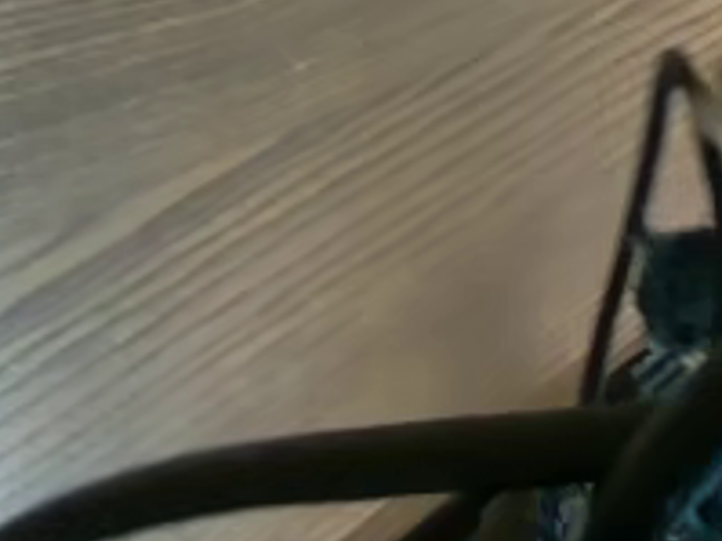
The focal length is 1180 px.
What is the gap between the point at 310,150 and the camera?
438mm

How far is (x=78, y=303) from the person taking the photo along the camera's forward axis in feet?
1.294

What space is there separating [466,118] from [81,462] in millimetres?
194

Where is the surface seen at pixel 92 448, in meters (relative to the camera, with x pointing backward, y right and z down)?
(-0.416, -0.084, 0.056)

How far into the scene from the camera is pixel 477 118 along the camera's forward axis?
1.617 ft

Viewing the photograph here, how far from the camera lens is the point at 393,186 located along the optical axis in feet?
1.548

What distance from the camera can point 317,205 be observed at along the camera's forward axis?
44.9cm

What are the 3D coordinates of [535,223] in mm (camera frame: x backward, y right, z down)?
(-538, 80, -21)

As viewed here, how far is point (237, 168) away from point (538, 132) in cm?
15.9

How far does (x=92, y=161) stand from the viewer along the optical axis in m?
0.382

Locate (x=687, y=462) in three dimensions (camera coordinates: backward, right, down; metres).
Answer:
(-0.090, 0.025, 0.015)

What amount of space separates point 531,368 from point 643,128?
0.430 feet

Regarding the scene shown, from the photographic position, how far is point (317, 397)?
47.9 centimetres

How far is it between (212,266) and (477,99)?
13.5 cm

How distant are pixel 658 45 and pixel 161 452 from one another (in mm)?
304

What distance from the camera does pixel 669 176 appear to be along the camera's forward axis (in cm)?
59.7

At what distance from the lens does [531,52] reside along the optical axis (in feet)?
1.654
